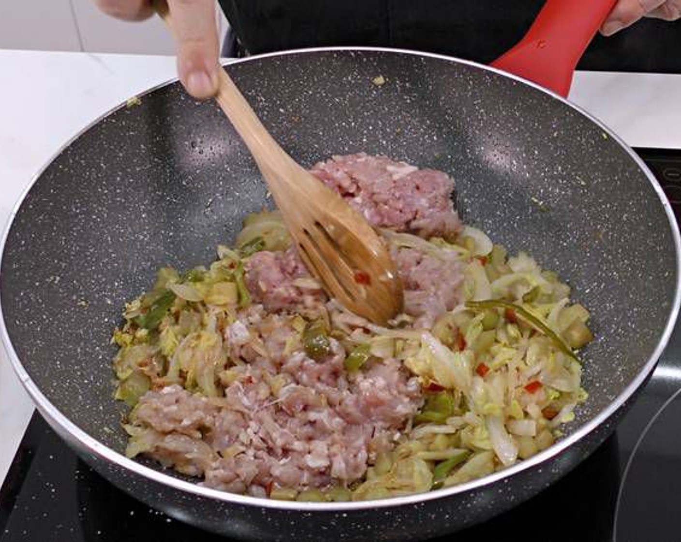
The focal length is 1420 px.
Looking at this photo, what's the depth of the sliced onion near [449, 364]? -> Approx. 635 mm
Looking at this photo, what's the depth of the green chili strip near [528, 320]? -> Approx. 657 mm
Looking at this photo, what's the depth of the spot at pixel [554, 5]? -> Approx. 695 mm
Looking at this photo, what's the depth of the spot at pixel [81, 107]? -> Approx. 804 mm
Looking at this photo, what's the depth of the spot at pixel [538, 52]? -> Approx. 699 mm
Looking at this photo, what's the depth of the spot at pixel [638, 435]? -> Approx. 626 mm
